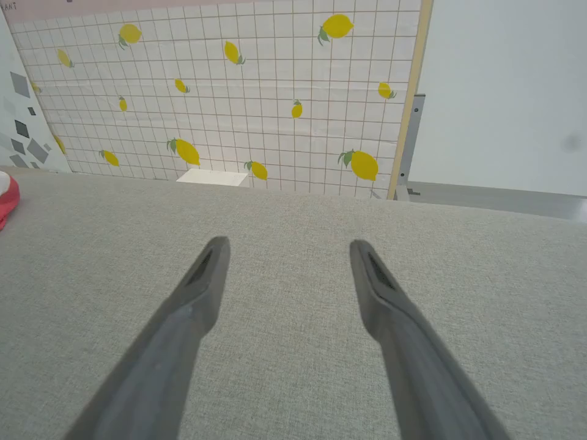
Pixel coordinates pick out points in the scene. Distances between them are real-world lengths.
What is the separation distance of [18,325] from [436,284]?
0.38m

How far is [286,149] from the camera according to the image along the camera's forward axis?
3.019 ft

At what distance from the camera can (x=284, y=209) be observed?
0.41 meters

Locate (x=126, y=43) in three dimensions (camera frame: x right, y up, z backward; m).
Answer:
(-0.484, 0.517, -0.843)

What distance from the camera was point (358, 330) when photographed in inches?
9.67

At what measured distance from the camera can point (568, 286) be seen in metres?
0.29

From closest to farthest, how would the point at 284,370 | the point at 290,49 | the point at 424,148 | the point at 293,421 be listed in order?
1. the point at 293,421
2. the point at 284,370
3. the point at 290,49
4. the point at 424,148

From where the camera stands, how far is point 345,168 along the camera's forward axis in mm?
912

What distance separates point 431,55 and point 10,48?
133.9cm

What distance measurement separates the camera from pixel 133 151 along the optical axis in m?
1.05

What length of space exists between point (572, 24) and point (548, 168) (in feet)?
1.31

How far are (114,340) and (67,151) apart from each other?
1.20m

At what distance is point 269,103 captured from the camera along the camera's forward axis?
85.7 centimetres

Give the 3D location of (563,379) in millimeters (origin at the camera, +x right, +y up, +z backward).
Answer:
(191, -113, -215)

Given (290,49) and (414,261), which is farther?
(290,49)

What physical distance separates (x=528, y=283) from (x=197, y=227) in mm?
351

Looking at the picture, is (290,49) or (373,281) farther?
(290,49)

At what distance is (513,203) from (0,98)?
74.04 inches

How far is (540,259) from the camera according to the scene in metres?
0.32

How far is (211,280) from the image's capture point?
0.296 ft

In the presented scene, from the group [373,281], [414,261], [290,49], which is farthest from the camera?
[290,49]

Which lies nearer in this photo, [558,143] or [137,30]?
[137,30]

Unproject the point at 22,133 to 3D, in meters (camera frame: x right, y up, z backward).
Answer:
(-1.074, 0.344, -1.120)
